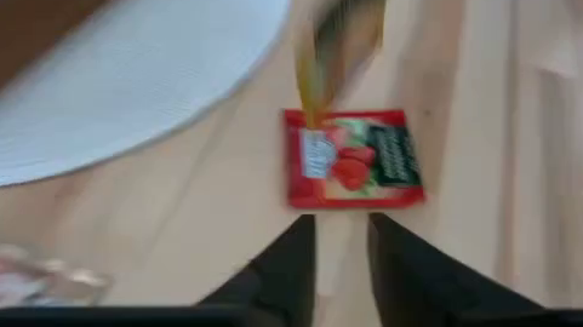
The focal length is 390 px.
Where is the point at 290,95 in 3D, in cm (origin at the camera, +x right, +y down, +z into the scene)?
(0.0, -4.5, 25.8)

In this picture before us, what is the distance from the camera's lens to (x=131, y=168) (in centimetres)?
22.3

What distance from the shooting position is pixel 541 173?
0.783 feet

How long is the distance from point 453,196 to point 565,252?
0.068m

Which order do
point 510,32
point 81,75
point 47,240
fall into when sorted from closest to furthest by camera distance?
point 47,240 → point 81,75 → point 510,32

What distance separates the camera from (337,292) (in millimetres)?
197

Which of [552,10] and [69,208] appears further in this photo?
[552,10]

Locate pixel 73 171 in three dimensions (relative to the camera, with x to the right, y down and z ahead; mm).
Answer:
(-119, 4, 219)

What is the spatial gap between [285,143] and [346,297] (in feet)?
0.317

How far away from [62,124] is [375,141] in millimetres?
184

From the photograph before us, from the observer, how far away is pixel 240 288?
0.065 metres

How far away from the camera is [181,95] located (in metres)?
0.249

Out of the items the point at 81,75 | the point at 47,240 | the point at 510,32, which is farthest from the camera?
the point at 510,32

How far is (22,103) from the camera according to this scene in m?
0.237

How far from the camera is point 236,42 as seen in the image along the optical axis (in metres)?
0.276

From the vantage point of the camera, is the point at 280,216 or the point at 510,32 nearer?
the point at 280,216

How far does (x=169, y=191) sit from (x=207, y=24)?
0.433 ft

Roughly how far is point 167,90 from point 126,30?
0.062m

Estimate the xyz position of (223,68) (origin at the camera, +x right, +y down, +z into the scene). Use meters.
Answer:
(-0.045, -0.063, 0.263)

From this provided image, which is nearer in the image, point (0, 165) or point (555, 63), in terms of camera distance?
point (0, 165)

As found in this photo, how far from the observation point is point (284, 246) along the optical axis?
0.083 metres

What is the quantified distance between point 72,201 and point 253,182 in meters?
0.095

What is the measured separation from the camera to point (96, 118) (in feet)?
0.774
